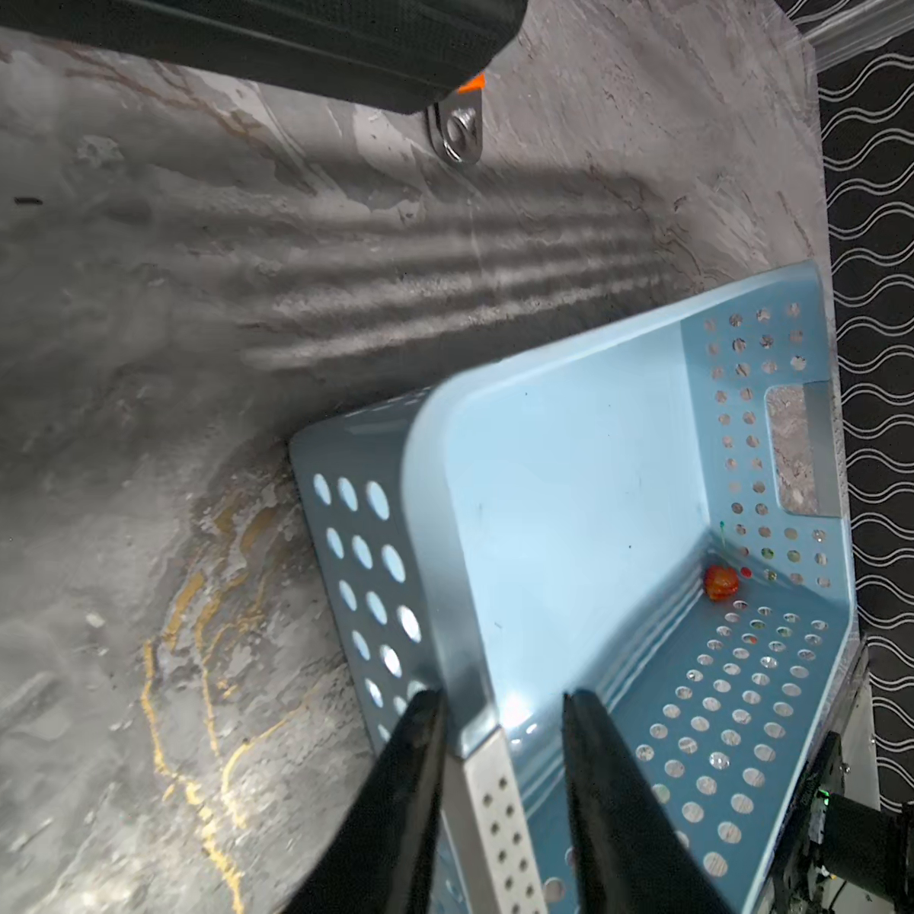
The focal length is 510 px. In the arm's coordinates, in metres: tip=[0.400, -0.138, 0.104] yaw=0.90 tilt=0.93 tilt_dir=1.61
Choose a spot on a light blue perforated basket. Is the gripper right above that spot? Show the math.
Light blue perforated basket: at (524, 506)
Spot straight below the gripper: (471, 709)
Offset right in the picture ~ 0.093 m
Offset up in the picture ~ 0.034 m
Picture right, in the arm's axes = (cos(yaw), sin(yaw)) = (cos(0.90), sin(0.90)) = (0.622, 0.783)
Picture up, in the arm's axes = (-sin(yaw), cos(yaw)) = (-0.783, 0.622)
Move = offset right * picture right + offset up * picture up = 0.093 * (0.622, 0.783) + 0.034 * (-0.783, 0.622) = (0.031, 0.094) m
Goal = tip + move = (0.400, -0.138) + (0.031, 0.094) = (0.431, -0.044) m
Length of the move = sqrt(0.031**2 + 0.094**2) = 0.099 m
Lined up (within 0.02 m)? 0.099 >= 0.02, so no
